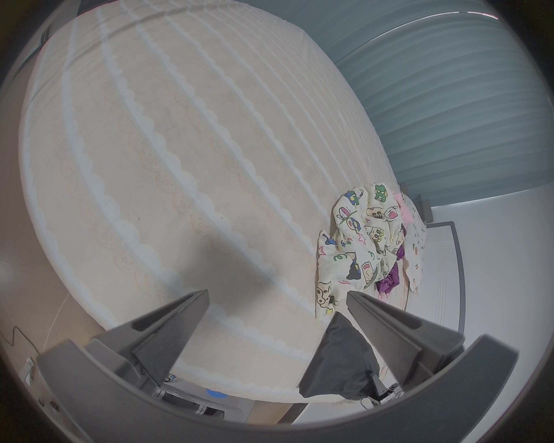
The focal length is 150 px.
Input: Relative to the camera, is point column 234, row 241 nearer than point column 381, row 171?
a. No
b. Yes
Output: b
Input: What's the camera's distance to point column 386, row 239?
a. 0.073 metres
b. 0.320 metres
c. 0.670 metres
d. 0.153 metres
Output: b
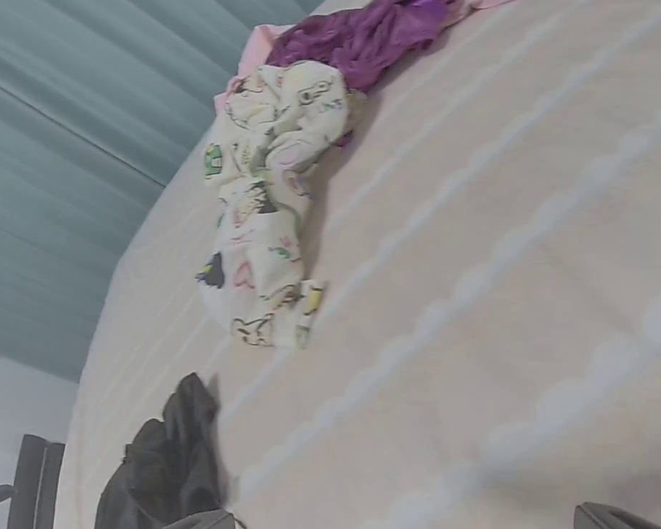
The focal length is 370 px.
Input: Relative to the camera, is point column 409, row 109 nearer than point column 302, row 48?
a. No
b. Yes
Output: b
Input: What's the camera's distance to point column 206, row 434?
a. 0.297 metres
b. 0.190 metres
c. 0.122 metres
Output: a
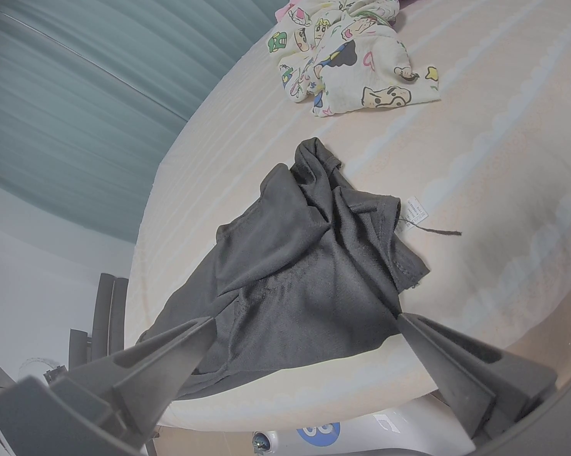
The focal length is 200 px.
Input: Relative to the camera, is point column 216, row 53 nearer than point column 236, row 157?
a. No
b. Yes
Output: a
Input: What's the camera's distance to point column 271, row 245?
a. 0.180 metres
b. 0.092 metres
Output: a
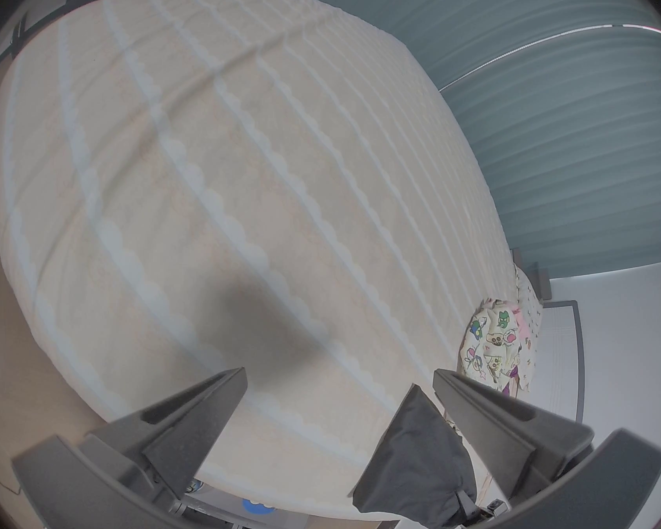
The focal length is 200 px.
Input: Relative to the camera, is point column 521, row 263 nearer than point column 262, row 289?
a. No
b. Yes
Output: a
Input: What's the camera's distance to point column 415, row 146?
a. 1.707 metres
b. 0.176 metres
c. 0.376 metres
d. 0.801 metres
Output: c
